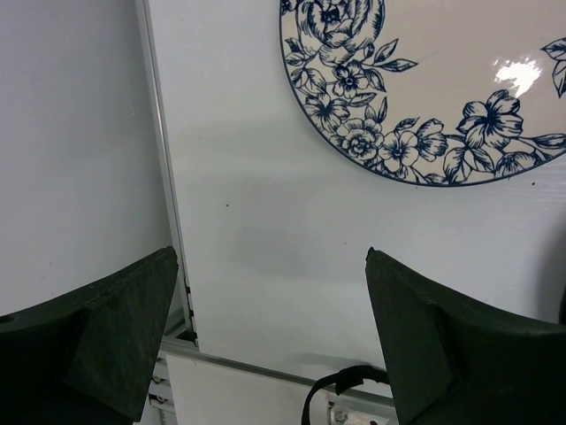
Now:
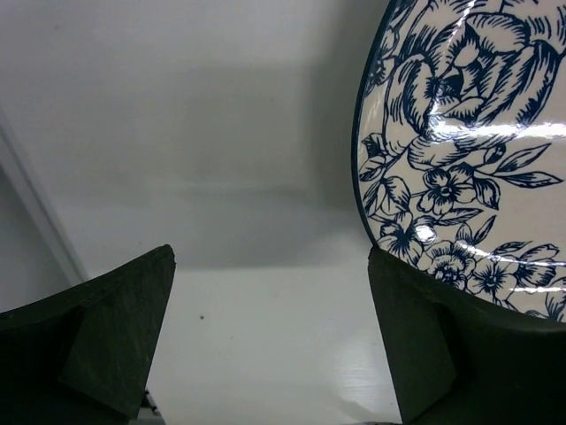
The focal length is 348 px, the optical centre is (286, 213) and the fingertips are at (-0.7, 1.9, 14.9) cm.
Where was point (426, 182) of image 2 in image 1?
[335, 75]
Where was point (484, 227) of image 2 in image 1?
[382, 107]
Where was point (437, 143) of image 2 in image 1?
[335, 49]
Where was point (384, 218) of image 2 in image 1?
[308, 93]
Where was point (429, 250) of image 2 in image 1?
[346, 123]
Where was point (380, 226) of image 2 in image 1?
[305, 97]
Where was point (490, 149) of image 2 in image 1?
[365, 48]
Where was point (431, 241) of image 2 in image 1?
[346, 117]
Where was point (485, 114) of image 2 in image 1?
[355, 27]
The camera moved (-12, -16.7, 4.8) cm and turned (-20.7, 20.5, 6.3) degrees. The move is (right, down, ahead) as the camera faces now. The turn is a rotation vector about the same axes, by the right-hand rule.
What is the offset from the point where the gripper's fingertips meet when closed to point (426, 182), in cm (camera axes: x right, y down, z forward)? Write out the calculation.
Same point in image 1: (335, 75)
Lens distortion: small
Without the rotation = (335, 75) rotated by (20.7, -20.5, -6.3) degrees = (175, -110)
Parallax in y = -110 − 182 = -292 px
Pixels from centre = -110 − 213 = -323 px
Depth = (focal length × move down − pixels from centre × move ahead) ÷ parallax = (348 × (-16.7) − (-323) × 4.8) ÷ (-292) = (-5811.6 − (-1550.4)) ÷ (-292) = -4261.2 ÷ (-292) = 14.6 cm
Right of the camera = (x − centre x) × depth ÷ focal length = (426 − 286) × 14.6 ÷ 348 = 5.9 cm
Down from the camera = (y − centre y) × depth ÷ focal length = (182 − 213) × 14.6 ÷ 348 = -1.3 cm
From the fingertips = (right, down, depth) − fingertips = (5.9, -1.3, 14.6) − (-0.7, 1.9, 14.9) = (6.6, -3.2, -0.3) cm
Between the fingers? no
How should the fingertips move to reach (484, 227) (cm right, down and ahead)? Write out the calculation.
Same point in image 1: (382, 107)
Lens distortion: small
Without the rotation = (382, 107) rotated by (20.7, -20.5, -6.3) degrees = (238, -55)
Parallax in y = -55 − 227 = -282 px
Pixels from centre = -55 − 213 = -268 px
Depth = (focal length × move down − pixels from centre × move ahead) ÷ parallax = (348 × (-16.7) − (-268) × 4.8) ÷ (-282) = (-5811.6 − (-1286.4)) ÷ (-282) = -4525.2 ÷ (-282) = 16.0 cm
Right of the camera = (x − centre x) × depth ÷ focal length = (484 − 286) × 16.0 ÷ 348 = 9.1 cm
Down from the camera = (y − centre y) × depth ÷ focal length = (227 − 213) × 16.0 ÷ 348 = 0.6 cm
From the fingertips = (right, down, depth) − fingertips = (9.1, 0.6, 16.0) − (-0.7, 1.9, 14.9) = (9.8, -1.3, 1.1) cm
Between the fingers? no
